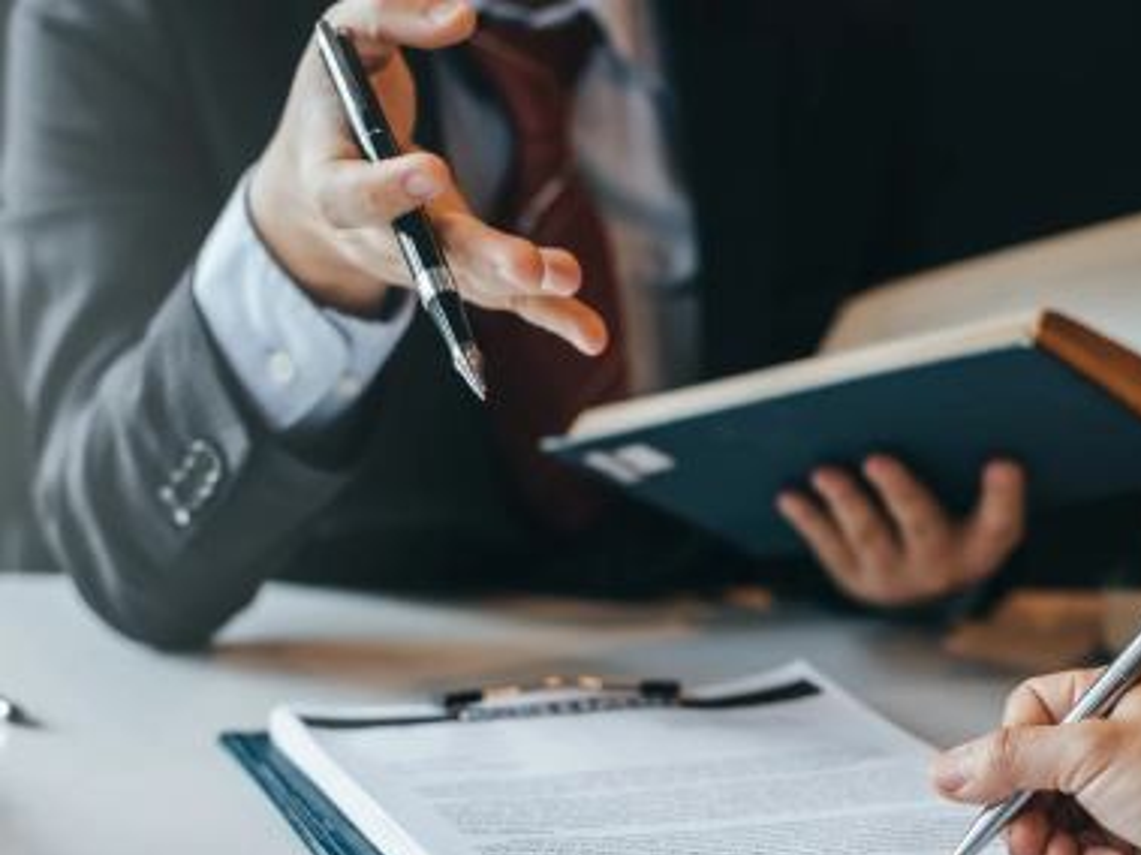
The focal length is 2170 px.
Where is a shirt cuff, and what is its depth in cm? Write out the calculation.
Location: (287, 329)
Edges: (206, 242), (353, 401)
Size in pixels = √((353 - 206)² + (401 - 242)²) = 217 px
Physical size ≈ 8.3 cm
Depth = focal length · physical size / size in pixels = 2170 · 8.3 / 217 = 83.0 cm
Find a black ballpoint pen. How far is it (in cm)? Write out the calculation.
Location: (413, 221)
Edges: (323, 22), (483, 395)
Size in pixels = √((483 - 323)² + (395 - 22)²) = 406 px
Physical size ≈ 12.5 cm
Depth = focal length · physical size / size in pixels = 2170 · 12.5 / 406 = 66.8 cm
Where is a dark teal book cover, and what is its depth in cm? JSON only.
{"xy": [904, 425], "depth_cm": 83.1}
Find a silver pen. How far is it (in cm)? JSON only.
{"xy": [1115, 684], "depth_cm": 61.9}
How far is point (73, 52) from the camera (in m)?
0.995
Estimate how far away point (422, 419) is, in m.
1.029
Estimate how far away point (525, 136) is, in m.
1.029
